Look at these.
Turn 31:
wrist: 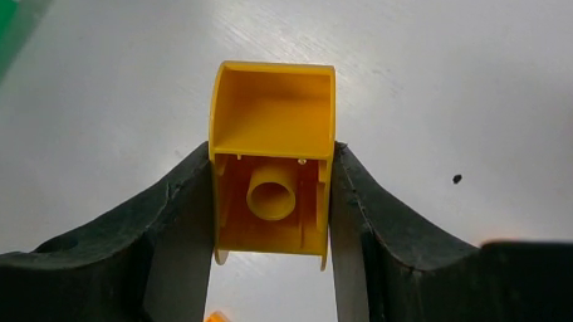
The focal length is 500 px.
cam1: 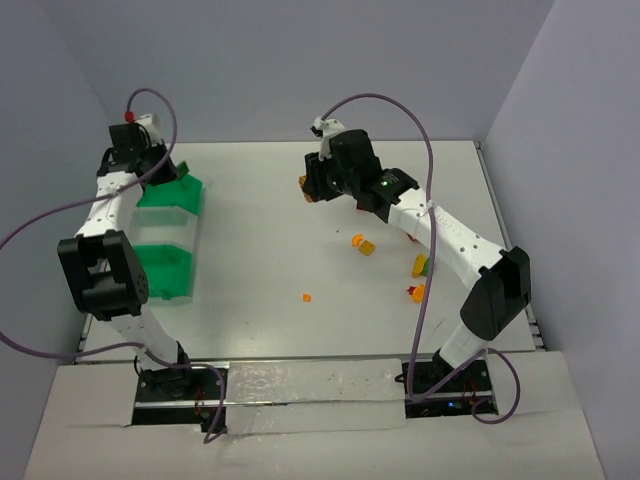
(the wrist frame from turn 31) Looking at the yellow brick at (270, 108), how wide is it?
3.2 cm
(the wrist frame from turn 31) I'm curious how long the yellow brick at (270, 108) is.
5.2 cm
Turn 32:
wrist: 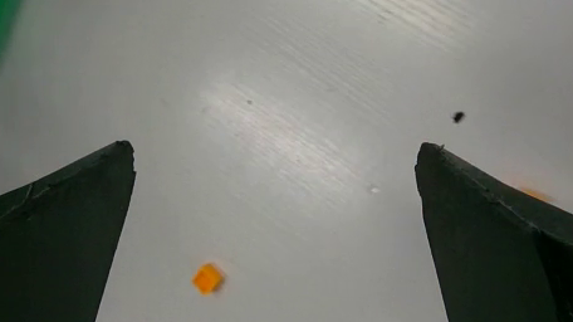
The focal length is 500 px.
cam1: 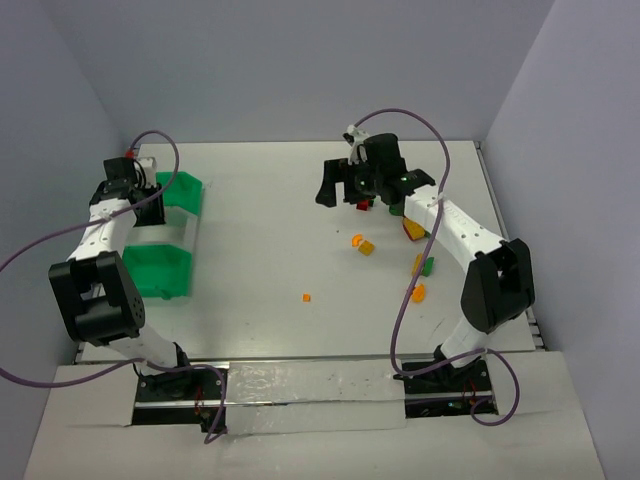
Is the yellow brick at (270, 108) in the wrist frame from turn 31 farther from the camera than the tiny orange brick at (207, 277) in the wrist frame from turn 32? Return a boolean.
false
